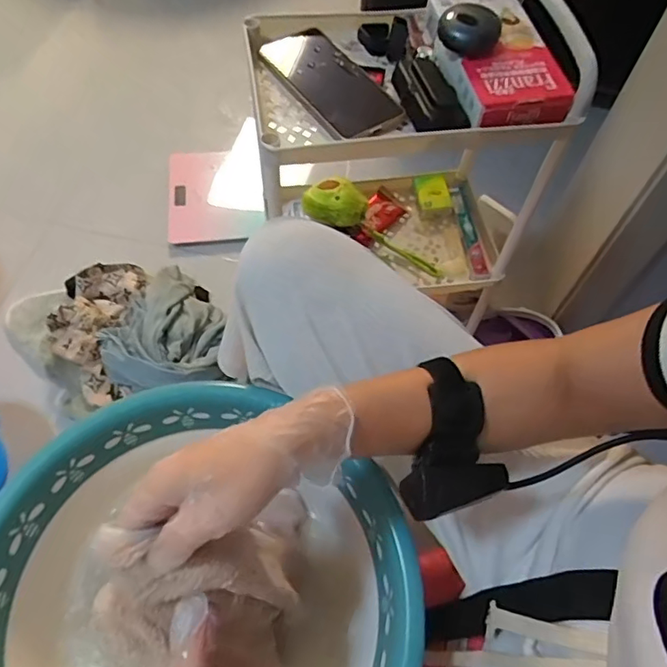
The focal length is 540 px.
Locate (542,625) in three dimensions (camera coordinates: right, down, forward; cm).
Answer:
(14.5, 20.3, 37.7)

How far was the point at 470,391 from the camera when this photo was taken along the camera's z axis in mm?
360

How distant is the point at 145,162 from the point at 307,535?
1135 millimetres

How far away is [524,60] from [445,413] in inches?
15.00

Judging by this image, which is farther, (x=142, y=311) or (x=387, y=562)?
(x=142, y=311)

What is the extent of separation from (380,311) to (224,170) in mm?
811

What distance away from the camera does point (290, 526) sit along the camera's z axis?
1.864 ft

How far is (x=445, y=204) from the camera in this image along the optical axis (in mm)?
801

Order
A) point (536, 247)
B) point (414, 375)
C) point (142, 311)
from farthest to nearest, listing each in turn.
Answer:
point (536, 247) → point (142, 311) → point (414, 375)

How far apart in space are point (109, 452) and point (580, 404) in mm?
422

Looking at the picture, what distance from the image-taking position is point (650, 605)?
251 mm

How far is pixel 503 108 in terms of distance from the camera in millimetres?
499

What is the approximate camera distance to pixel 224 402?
0.528 m

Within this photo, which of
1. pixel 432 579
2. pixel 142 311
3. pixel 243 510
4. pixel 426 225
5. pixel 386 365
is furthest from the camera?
pixel 142 311

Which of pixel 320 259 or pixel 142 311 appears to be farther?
pixel 142 311

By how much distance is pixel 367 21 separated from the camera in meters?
0.585

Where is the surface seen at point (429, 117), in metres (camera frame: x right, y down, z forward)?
(0.089, -0.199, 0.500)

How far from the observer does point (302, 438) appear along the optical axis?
315 millimetres

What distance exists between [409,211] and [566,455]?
467mm

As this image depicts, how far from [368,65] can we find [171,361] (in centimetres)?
51.7

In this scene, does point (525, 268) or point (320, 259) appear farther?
point (525, 268)

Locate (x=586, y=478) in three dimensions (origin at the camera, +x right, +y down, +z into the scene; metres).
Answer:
(0.204, 0.117, 0.437)

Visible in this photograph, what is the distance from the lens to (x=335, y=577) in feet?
1.763
